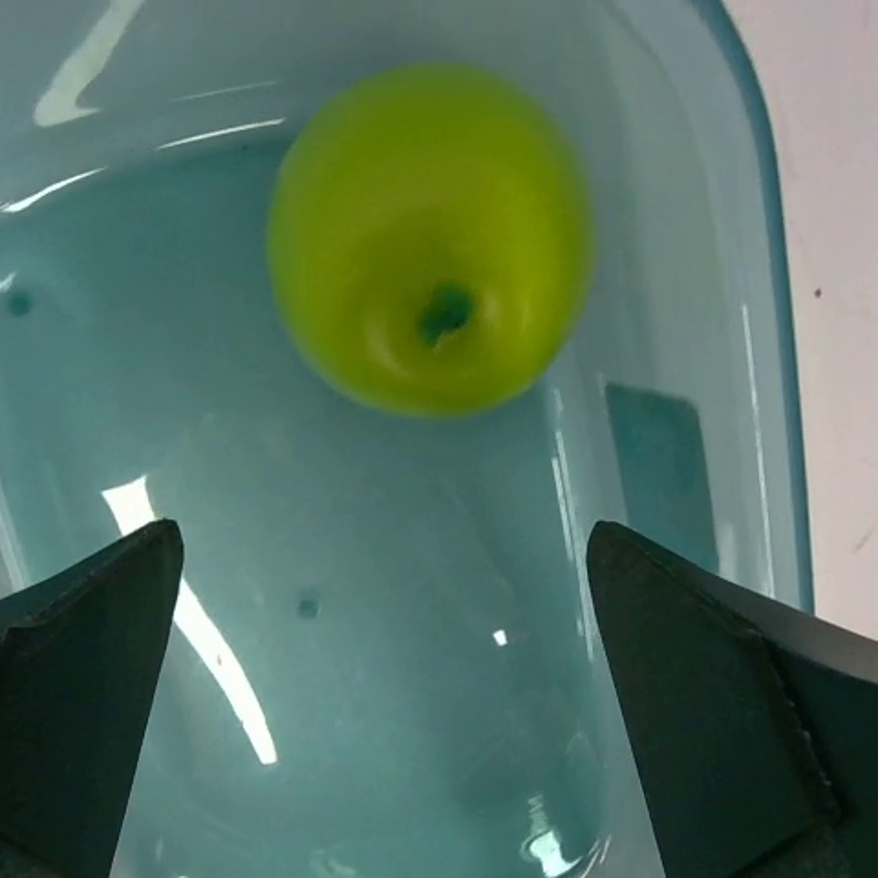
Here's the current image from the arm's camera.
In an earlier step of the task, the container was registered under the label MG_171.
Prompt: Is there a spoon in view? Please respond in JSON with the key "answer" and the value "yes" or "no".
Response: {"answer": "no"}

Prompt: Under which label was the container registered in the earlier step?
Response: The container was registered under the label MG_171.

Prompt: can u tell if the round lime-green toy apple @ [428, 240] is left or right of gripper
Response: right

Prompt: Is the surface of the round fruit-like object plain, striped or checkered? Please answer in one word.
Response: Plain

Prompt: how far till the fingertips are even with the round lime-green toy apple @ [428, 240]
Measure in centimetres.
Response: 5.1

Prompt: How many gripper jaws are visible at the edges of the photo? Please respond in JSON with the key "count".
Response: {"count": 2}

